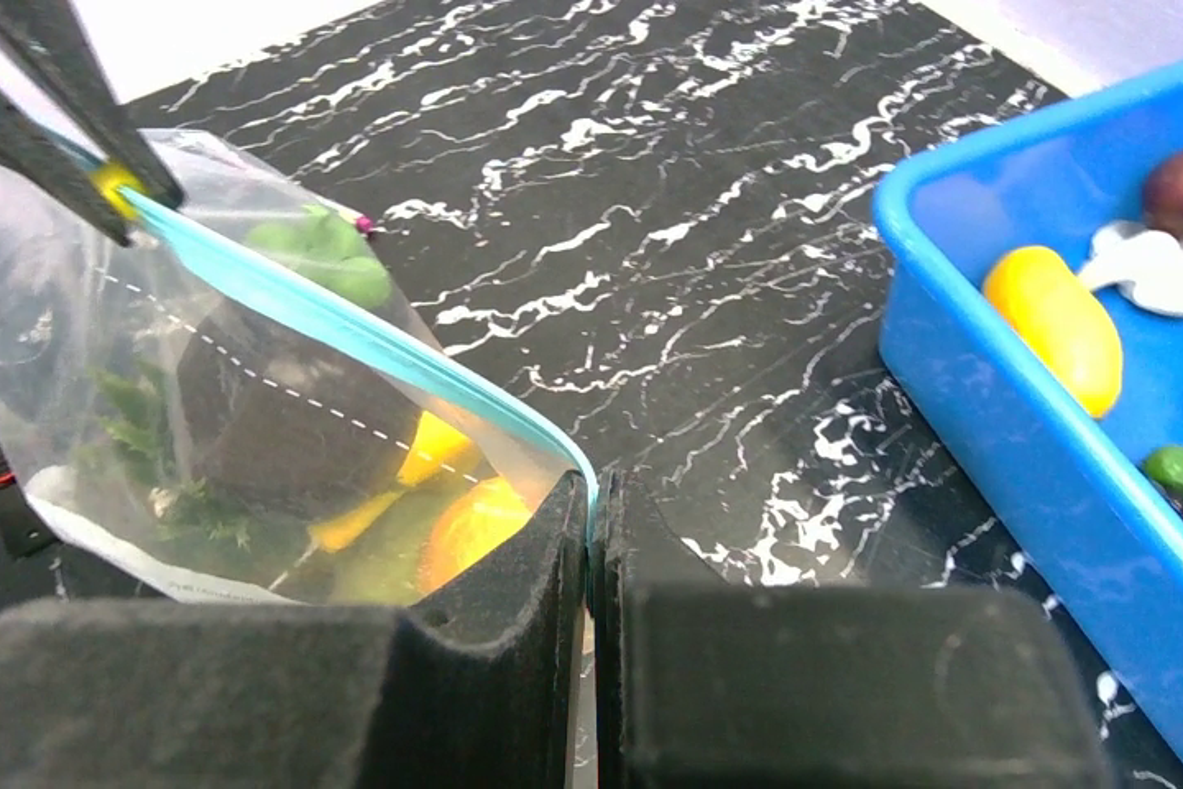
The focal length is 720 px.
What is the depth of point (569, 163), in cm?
54.0
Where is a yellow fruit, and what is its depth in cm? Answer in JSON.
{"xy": [1049, 308], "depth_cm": 40.4}
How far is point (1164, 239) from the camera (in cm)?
44.1
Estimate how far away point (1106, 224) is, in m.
0.480
